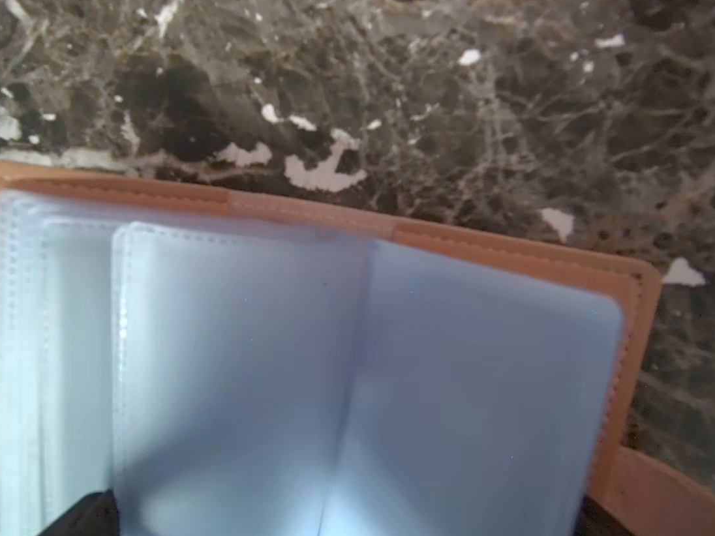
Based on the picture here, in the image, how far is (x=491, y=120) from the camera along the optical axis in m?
0.104

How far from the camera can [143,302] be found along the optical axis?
3.21 inches

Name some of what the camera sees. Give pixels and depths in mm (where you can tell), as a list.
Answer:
- marble table (320,30): 107 mm
- sleeves (475,388)

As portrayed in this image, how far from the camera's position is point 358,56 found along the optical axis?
10.7 cm

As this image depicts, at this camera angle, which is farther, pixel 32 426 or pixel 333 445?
pixel 333 445

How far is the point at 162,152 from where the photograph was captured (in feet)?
0.387

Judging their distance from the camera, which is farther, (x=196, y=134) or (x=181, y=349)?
(x=196, y=134)

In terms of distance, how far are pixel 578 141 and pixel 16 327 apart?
122 millimetres

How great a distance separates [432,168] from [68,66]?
105 mm

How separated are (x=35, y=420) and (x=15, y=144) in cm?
8.5

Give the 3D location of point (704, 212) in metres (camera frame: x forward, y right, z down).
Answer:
(0.100, 0.075, -0.011)

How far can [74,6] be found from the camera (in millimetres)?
116

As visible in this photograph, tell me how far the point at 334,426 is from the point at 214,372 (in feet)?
0.113

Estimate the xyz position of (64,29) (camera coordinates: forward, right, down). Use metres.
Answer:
(0.117, -0.083, -0.063)

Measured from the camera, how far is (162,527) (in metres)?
0.094

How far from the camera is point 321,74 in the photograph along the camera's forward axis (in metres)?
0.109

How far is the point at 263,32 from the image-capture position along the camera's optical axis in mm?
109
